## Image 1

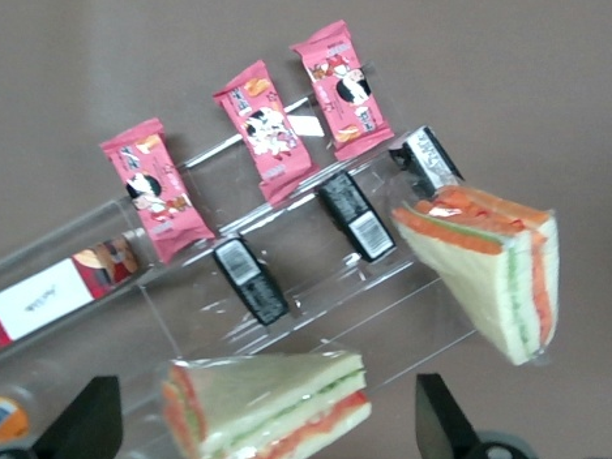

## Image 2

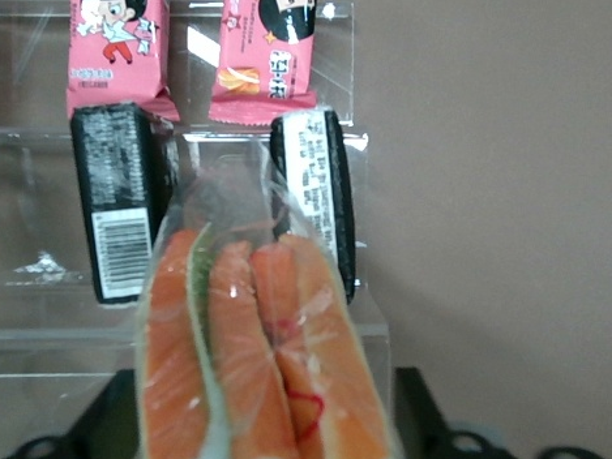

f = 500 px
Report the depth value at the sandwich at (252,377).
104 mm.

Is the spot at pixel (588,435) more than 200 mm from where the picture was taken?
Yep.

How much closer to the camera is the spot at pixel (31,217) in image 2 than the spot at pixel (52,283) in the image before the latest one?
84 mm.

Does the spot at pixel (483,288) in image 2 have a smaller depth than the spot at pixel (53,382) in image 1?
Yep.

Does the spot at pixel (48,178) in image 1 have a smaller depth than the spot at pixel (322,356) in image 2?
Nope.

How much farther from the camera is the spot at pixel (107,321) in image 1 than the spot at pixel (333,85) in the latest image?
195 mm.

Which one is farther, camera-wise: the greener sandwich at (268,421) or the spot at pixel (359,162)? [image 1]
The spot at pixel (359,162).

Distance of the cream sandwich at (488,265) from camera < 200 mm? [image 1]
Nope.

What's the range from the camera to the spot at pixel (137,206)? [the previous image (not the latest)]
451 mm.

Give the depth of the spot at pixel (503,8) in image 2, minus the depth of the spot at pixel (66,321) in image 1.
-192 mm.

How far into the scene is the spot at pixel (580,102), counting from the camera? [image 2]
331 mm.

